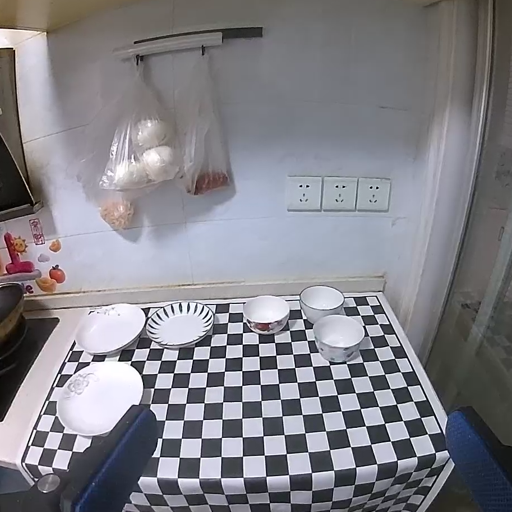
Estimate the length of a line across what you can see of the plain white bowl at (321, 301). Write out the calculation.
True size ≈ 11.9 cm
Edge pixels: (301, 309), (342, 293)
Size in pixels = √((342 - 301)² + (309 - 293)²) = 44 px
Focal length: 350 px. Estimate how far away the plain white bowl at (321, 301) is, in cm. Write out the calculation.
Distance from the camera = focal length · true size / size in pixels = 350 · 11.9 / 44 = 94.7 cm
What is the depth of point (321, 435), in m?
0.63
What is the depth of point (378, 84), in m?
0.69
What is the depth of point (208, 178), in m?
0.76
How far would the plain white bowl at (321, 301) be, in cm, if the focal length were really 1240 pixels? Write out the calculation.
Distance from the camera = focal length · true size / size in pixels = 1240 · 11.9 / 44 = 335.4 cm
